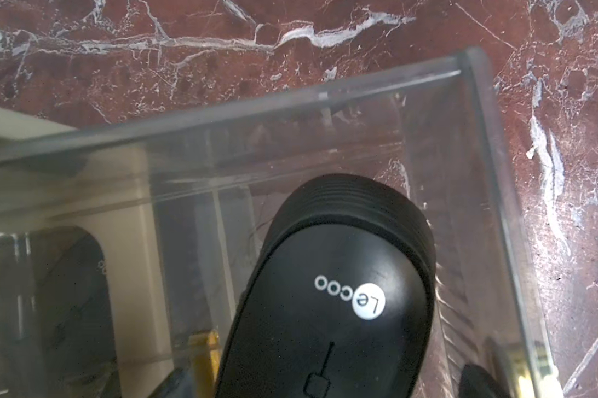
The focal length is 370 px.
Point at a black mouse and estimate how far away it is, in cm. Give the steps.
Pixel: (329, 335)
Edge pixels: (236, 311), (419, 368)
Span in pixels = √((419 - 236)² + (368 - 311)²) = 192 px
Real span ≈ 5.6 cm
Distance from the camera = focal length · real span / span in pixels = 370 · 5.6 / 192 = 10.8 cm
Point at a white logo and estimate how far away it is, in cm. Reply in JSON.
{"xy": [369, 297], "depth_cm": 10.3}
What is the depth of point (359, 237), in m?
0.105
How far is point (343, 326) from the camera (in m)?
0.104
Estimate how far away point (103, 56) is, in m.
0.324
